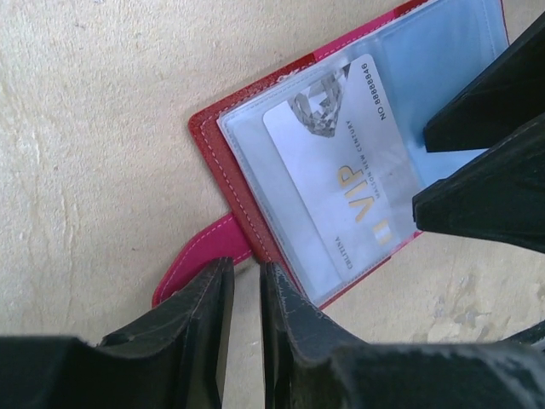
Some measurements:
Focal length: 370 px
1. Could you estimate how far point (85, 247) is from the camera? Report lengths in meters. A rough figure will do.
approximately 0.13 meters
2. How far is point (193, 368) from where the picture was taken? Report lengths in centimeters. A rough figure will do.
approximately 7 centimeters
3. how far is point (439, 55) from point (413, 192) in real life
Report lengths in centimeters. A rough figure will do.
approximately 6 centimeters
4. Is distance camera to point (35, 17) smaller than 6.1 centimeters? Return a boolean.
false
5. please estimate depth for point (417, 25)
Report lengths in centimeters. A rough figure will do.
approximately 16 centimeters
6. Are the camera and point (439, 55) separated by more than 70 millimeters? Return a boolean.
true
